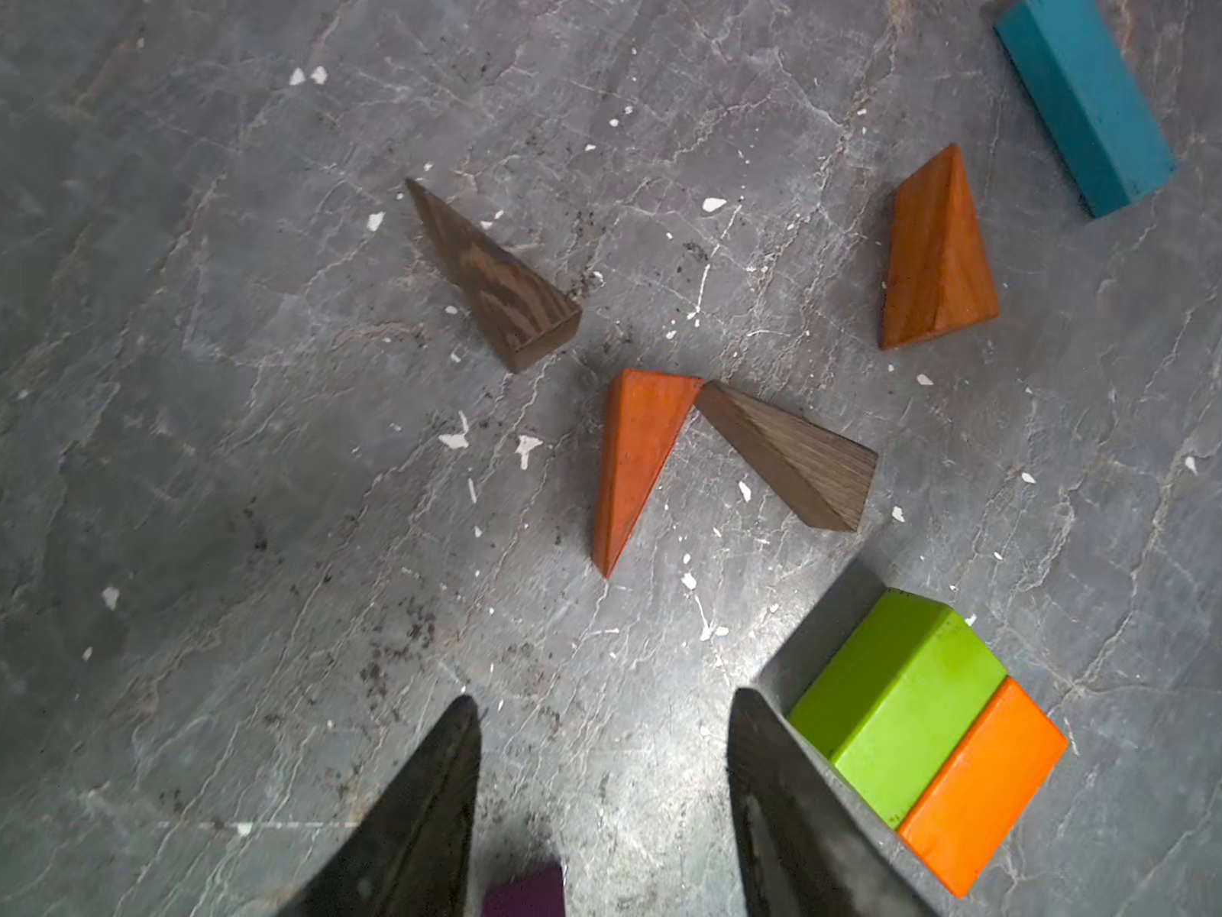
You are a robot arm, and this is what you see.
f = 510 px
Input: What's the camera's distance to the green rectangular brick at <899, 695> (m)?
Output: 0.154 m or so.
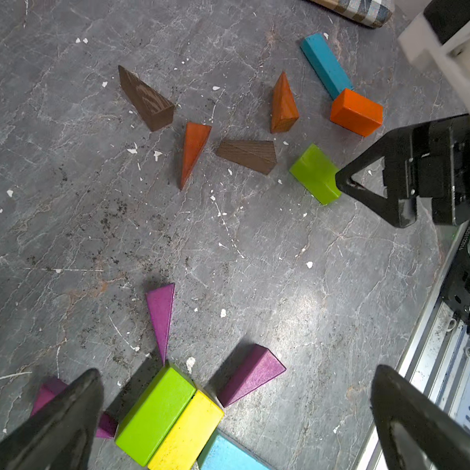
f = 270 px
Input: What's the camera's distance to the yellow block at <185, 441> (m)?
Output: 0.211 m or so.
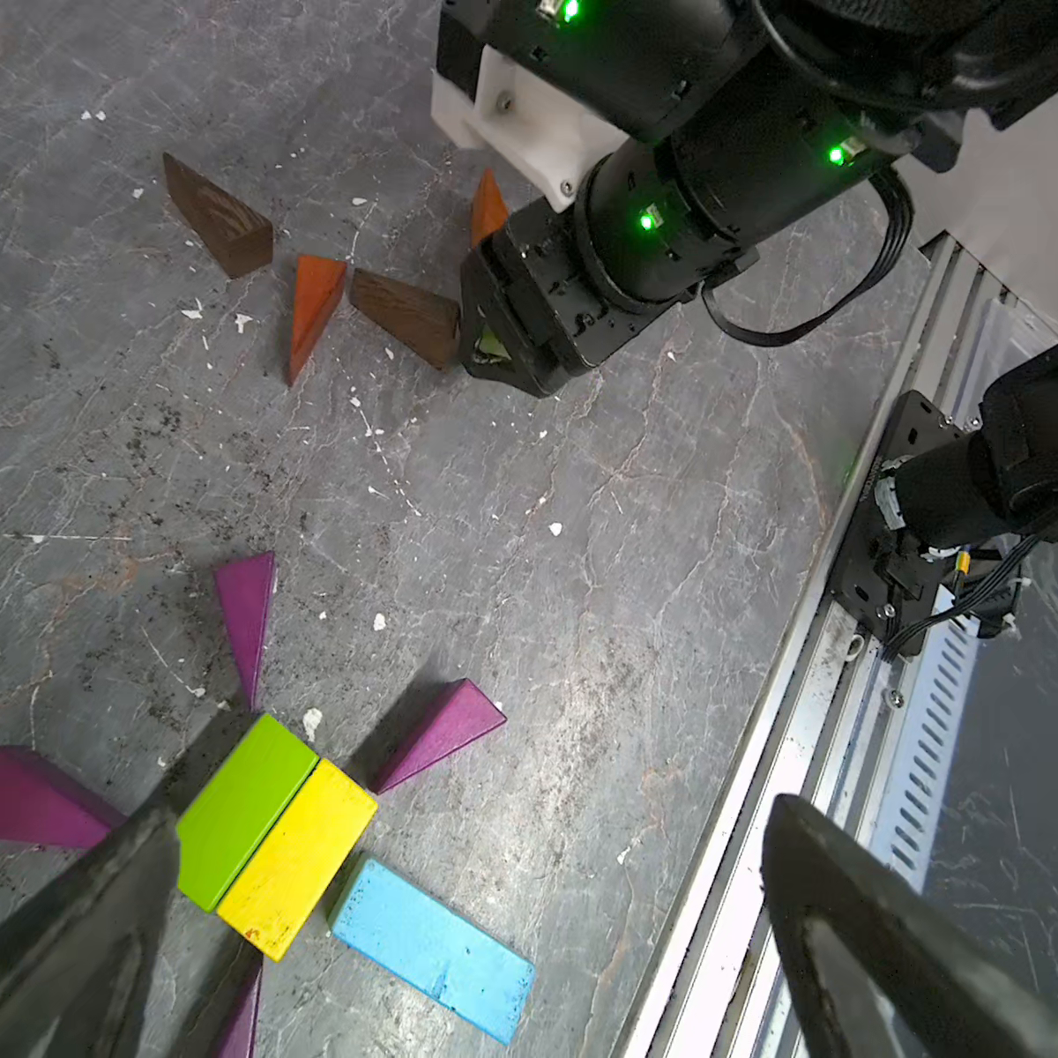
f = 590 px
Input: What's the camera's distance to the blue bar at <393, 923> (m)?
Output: 0.239 m or so.
